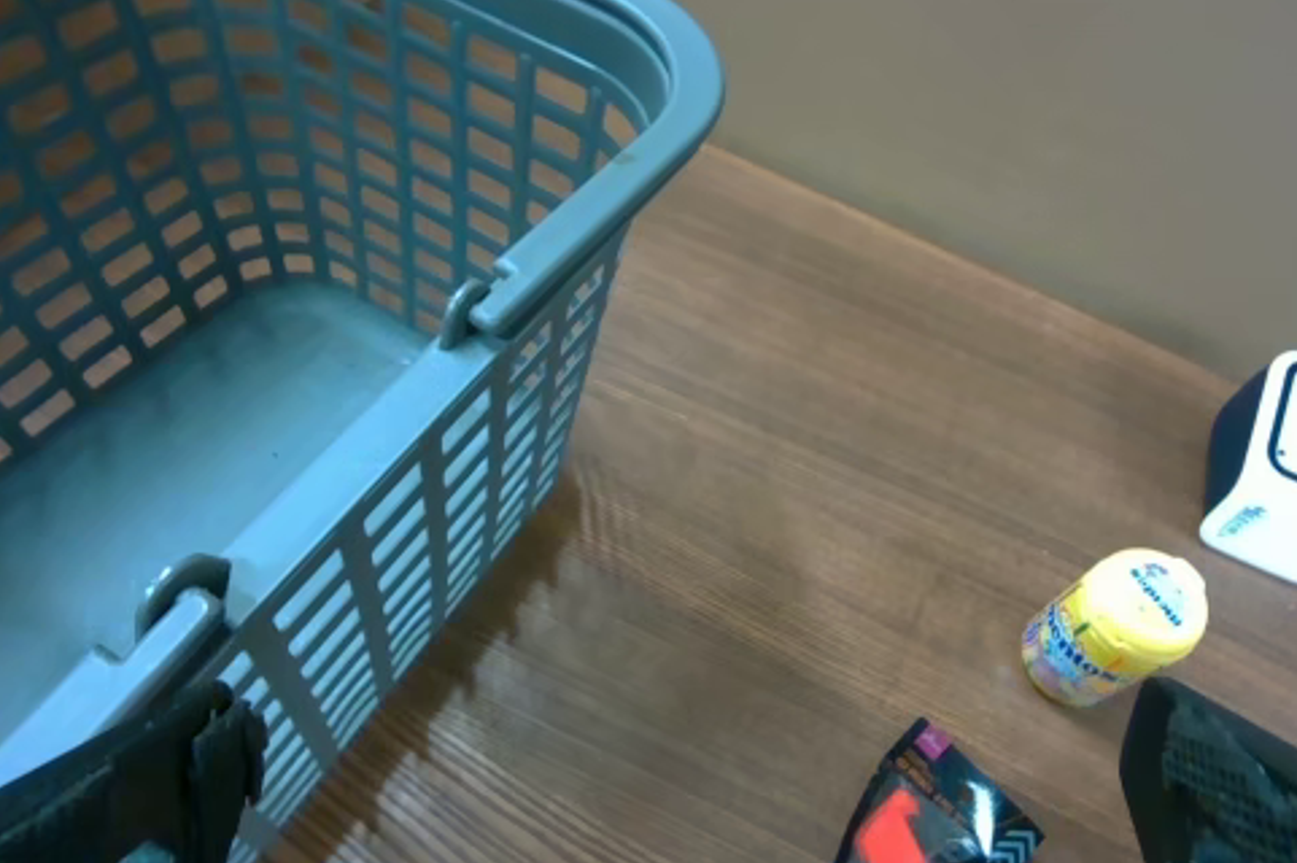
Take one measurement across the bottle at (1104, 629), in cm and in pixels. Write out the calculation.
True size ≈ 11.0 cm
Opposite edges: (1025, 673), (1202, 576)
Size in pixels = √((1202 - 1025)² + (673 - 576)²) = 202 px
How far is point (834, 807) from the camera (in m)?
0.444
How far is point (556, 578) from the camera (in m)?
0.494
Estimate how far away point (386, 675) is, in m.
0.379
